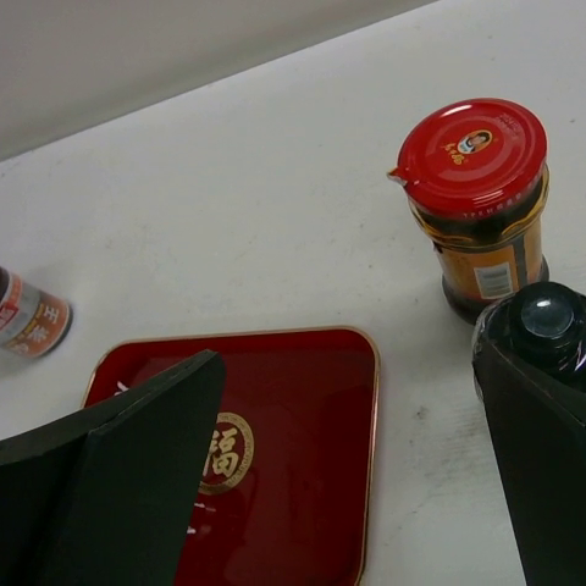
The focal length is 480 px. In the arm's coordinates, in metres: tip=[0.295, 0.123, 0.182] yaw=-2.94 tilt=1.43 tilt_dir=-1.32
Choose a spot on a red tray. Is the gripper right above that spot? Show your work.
Red tray: pixel (283, 491)
Going straight down, the gripper lands at: (453, 467)
Gap right in the image ≈ -0.108 m
Gap up in the image ≈ -0.007 m
Image right, in the arm's axes = (cos(yaw), sin(yaw)) = (cos(-2.94), sin(-2.94)) = (-0.980, -0.200)
Image up, in the arm's axes = (-sin(yaw), cos(yaw)) = (0.200, -0.980)
Move = gap right × image right + gap up × image up = -0.108 × (-0.980, -0.200) + (-0.007) × (0.200, -0.980) = (0.104, 0.028) m
Target = tip + move = (0.295, 0.123) + (0.104, 0.028) = (0.399, 0.151) m
Distance to move = √(0.104² + 0.028²) = 0.108 m
Lined up (within 0.02 m)? 0.108 ≥ 0.02, so no
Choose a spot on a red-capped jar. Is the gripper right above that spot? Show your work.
Red-capped jar: pixel (470, 171)
Going straight down, the gripper lands at: (453, 467)
Gap right in the image ≈ 0.044 m
Gap up in the image ≈ 0.092 m
Image right, in the arm's axes = (cos(yaw), sin(yaw)) = (cos(-2.94), sin(-2.94)) = (-0.980, -0.200)
Image up, in the arm's axes = (-sin(yaw), cos(yaw)) = (0.200, -0.980)
Move = gap right × image right + gap up × image up = 0.044 × (-0.980, -0.200) + 0.092 × (0.200, -0.980) = (-0.025, -0.099) m
Target = tip + move = (0.295, 0.123) + (-0.025, -0.099) = (0.270, 0.024) m
Distance to move = √((-0.025)² + (-0.099)²) = 0.102 m
Lined up (within 0.02 m)? 0.102 ≥ 0.02, so no
